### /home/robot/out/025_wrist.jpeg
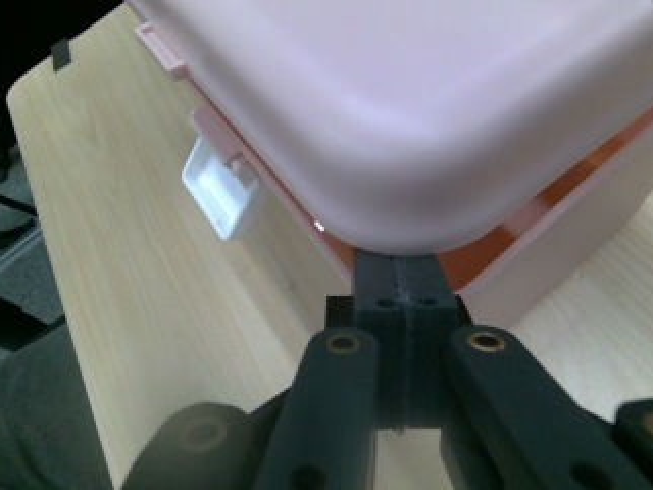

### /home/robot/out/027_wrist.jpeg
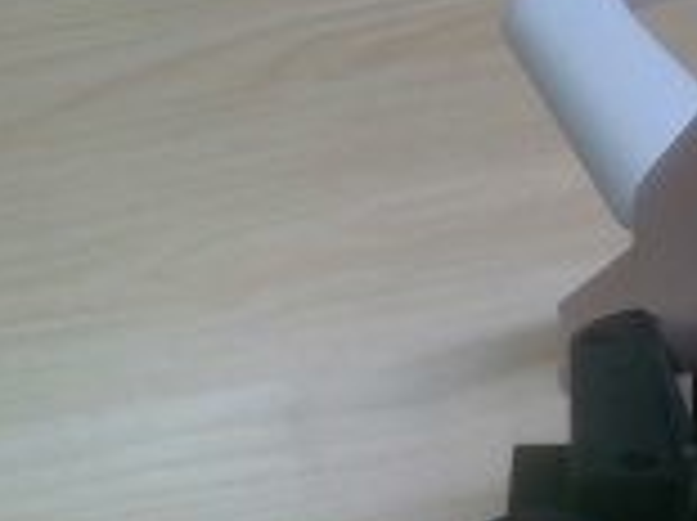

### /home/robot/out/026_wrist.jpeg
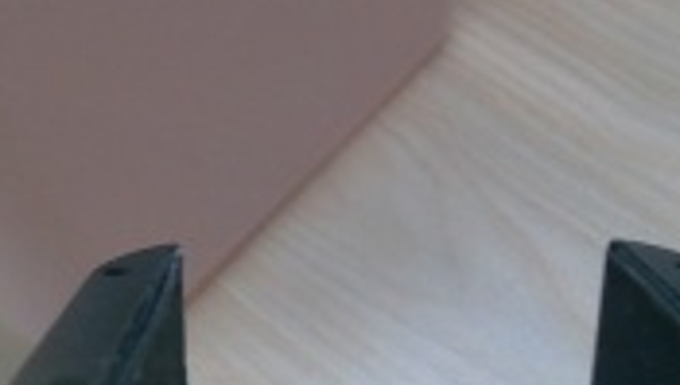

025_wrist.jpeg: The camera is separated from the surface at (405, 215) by 8.2 cm.
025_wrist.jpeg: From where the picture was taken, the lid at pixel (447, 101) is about 7.5 cm away.
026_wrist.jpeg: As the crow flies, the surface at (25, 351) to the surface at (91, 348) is 14.0 cm.
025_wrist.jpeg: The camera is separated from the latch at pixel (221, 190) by 18.8 cm.
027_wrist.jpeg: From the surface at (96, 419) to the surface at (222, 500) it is 4.7 cm.
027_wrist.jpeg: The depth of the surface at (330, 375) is 32.8 cm.
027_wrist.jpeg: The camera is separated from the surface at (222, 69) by 36.4 cm.
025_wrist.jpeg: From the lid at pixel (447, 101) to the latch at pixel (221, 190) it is 13.0 cm.
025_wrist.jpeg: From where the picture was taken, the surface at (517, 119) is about 7.5 cm away.
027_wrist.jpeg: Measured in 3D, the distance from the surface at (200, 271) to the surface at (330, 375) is 5.5 cm.
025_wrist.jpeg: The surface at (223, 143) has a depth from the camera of 16.9 cm.
